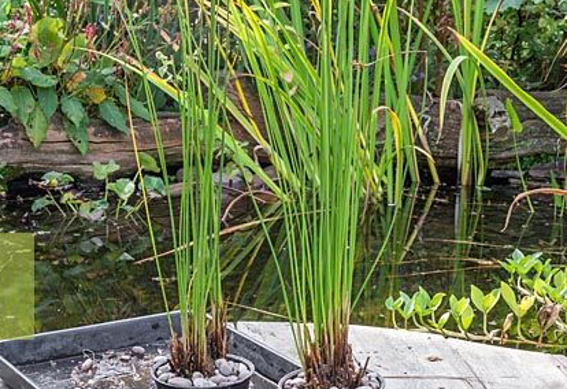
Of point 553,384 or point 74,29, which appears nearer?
point 553,384

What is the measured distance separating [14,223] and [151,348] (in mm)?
2065

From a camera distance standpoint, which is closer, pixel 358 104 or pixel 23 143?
pixel 358 104

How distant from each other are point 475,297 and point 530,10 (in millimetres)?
3156

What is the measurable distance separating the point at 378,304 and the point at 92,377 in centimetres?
130

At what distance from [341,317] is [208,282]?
0.75ft

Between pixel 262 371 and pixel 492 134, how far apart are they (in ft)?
10.9

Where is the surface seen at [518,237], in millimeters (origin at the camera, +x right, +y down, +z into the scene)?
(873, 161, 3803)

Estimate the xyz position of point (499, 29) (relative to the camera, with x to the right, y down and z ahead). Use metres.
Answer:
(1.17, -0.90, 5.56)

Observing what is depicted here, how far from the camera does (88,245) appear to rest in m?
3.69

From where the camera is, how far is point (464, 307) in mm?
2603

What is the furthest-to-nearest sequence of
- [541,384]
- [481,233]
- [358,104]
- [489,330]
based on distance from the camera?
1. [481,233]
2. [489,330]
3. [541,384]
4. [358,104]

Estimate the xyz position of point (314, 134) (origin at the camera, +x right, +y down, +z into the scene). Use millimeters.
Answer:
(47, -91, 1562)

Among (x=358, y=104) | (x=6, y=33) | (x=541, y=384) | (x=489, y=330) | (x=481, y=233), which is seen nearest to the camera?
(x=358, y=104)

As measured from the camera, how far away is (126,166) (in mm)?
4611

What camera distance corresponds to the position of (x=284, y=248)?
372 cm

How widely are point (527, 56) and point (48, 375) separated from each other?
421 centimetres

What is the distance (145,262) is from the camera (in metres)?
3.45

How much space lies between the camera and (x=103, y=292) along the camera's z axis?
3140 mm

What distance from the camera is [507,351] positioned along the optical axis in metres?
2.21

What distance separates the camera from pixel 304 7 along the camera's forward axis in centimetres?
494

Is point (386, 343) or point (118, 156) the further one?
point (118, 156)

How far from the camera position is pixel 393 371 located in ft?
6.83
